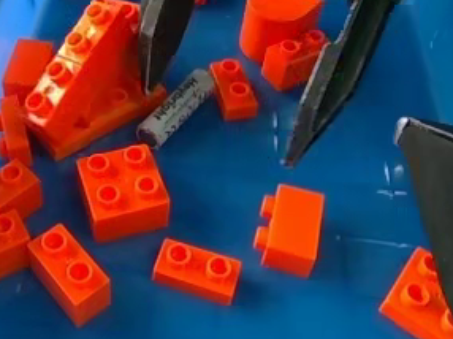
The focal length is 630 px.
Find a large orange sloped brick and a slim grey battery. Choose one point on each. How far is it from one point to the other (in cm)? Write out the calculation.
Large orange sloped brick: at (86, 73), depth ≈ 24.7 cm
Slim grey battery: at (178, 108), depth ≈ 26.2 cm
Offset across the image ≈ 3.9 cm
Depth offset = 26.2 - 24.7 = 1.5 cm
Distance = sqrt(offset across the image^2 + depth offset^2) = sqrt(3.9^2 + 1.5^2) = 4.2 cm
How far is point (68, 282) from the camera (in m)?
0.204
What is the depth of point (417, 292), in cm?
21.2
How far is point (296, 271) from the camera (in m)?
0.223
